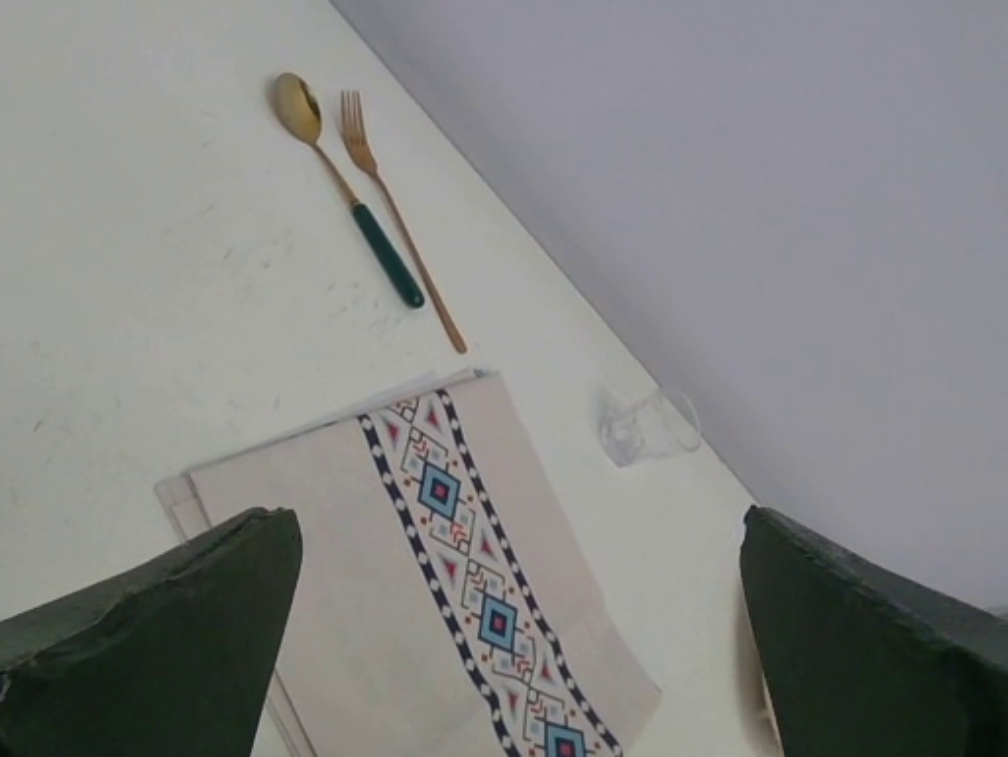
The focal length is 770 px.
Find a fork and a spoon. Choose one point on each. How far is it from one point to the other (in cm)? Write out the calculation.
Fork: at (352, 113), depth: about 58.8 cm
Spoon: at (297, 107), depth: about 53.5 cm
Offset across the image: about 3.3 cm
Depth offset = 58.8 - 53.5 = 5.3 cm
Total distance = sqrt(offset across the image^2 + depth offset^2) = sqrt(3.3^2 + 5.3^2) = 6.2 cm
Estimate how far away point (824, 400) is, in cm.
81.4
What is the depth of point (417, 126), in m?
0.660
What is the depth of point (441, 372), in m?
0.569
